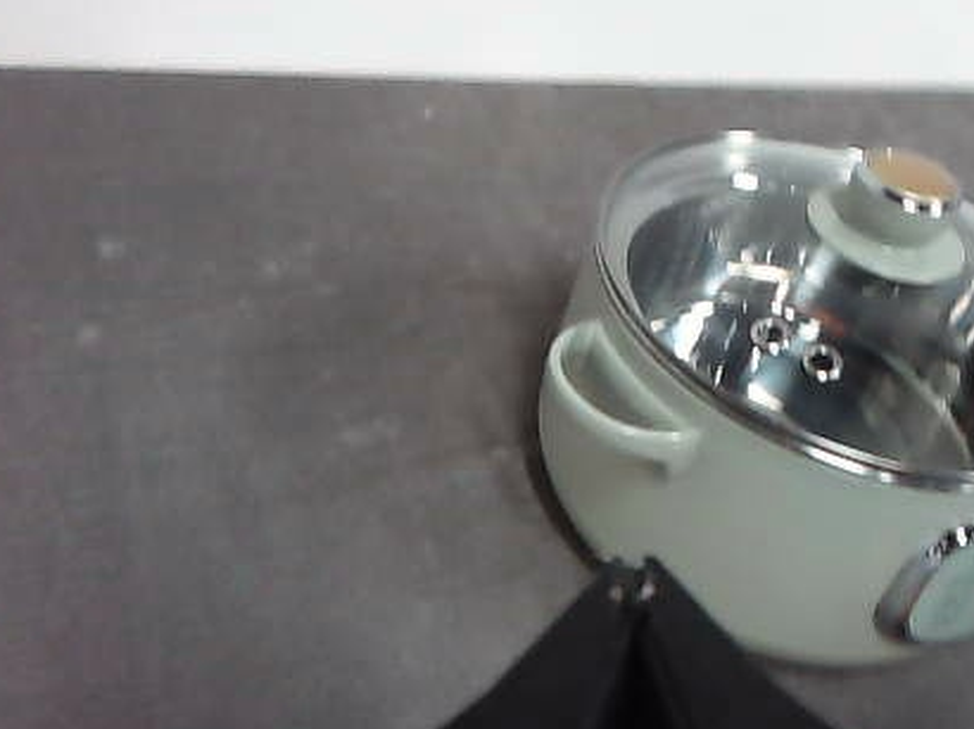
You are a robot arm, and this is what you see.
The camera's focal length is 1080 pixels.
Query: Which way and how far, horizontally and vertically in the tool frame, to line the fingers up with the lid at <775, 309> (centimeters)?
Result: 7.4 centimetres right, 9.1 centimetres down
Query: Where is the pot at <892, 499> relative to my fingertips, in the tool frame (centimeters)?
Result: 9.3 centimetres right, 10.5 centimetres down, 23.2 centimetres forward
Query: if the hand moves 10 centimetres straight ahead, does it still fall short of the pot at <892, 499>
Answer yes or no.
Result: Yes
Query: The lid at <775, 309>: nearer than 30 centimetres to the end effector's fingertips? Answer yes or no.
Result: No
